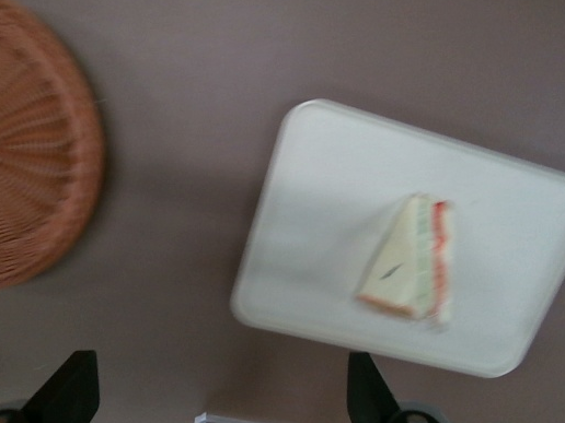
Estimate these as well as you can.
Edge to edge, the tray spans 272 millimeters.
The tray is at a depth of 463 millimeters.
